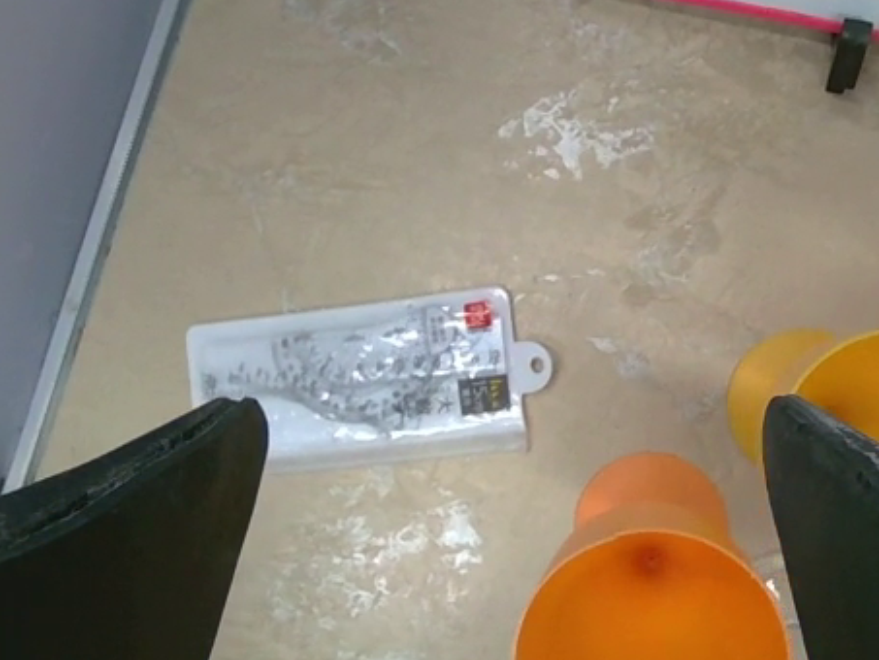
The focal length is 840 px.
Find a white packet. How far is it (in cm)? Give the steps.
Pixel: (361, 377)
Edge pixels: (190, 398), (553, 364)
Apparent span = √((553 - 190)² + (398 - 364)²) = 365 px
Real span ≈ 19.1 cm
Distance from the camera = focal length · real span / apparent span = 840 · 19.1 / 365 = 44.0 cm
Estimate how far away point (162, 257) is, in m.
0.446
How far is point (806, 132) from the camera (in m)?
0.411
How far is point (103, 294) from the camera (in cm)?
44.9
